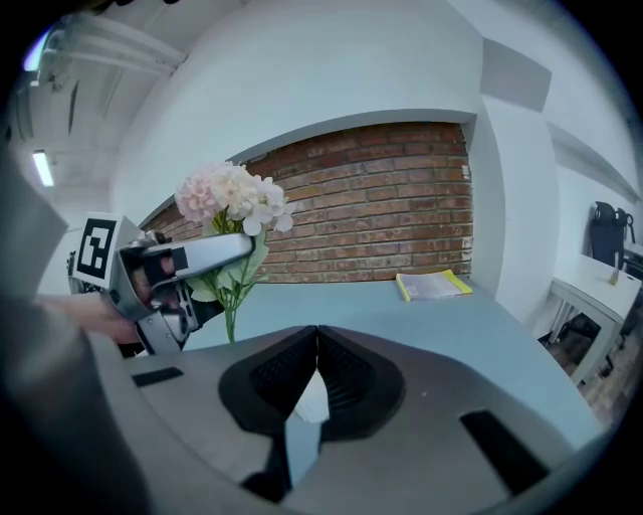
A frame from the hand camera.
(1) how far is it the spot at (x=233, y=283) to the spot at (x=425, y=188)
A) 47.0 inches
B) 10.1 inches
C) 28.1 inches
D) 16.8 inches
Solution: C
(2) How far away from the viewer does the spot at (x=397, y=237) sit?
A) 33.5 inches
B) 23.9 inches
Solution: B
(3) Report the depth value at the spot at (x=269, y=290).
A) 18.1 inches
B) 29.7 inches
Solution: B
